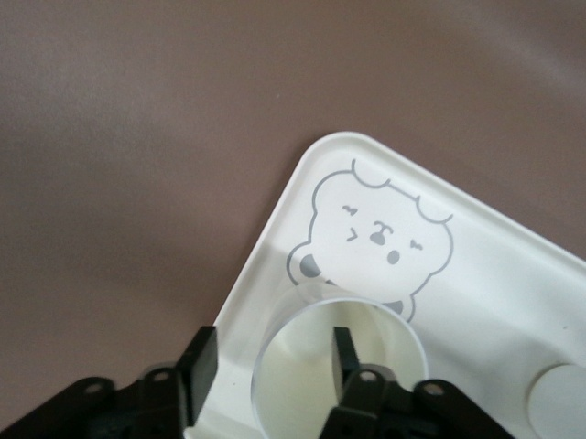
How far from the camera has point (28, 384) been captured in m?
0.217

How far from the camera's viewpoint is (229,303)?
0.218m

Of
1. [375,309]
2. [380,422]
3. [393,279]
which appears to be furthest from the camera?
[393,279]

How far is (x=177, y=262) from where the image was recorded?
0.223 m

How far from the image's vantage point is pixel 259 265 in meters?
0.224

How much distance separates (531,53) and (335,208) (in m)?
0.174

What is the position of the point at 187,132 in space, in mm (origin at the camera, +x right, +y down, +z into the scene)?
(-68, -57, 221)

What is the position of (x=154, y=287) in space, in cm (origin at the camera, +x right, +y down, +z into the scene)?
(-8.9, 4.0, 22.2)

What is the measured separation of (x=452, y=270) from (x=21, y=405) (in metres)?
0.286

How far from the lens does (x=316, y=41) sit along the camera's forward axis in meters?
0.227

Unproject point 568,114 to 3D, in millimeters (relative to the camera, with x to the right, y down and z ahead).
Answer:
(190, -76, 245)

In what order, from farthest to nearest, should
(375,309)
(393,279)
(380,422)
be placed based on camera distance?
(393,279)
(375,309)
(380,422)

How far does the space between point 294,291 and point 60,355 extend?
0.492 ft

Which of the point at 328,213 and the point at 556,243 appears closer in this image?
the point at 328,213

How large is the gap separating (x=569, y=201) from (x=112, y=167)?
12.13 inches

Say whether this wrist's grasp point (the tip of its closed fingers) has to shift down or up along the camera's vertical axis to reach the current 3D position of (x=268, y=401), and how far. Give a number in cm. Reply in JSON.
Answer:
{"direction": "down", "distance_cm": 2.6}

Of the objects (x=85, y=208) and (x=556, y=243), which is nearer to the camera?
(x=85, y=208)

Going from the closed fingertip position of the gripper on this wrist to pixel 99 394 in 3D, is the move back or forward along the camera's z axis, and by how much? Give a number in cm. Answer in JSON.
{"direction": "back", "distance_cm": 5.9}

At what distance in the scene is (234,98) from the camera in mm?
224

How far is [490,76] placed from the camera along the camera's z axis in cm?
23.9

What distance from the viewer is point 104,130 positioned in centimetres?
21.7

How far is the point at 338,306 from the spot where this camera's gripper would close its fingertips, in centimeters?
7.5

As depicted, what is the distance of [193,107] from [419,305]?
0.640 feet

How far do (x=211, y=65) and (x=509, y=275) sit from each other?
24.3 cm

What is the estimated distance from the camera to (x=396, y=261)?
0.768 feet

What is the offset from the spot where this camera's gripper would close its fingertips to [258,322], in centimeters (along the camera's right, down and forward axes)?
(-1.3, 0.0, 6.0)
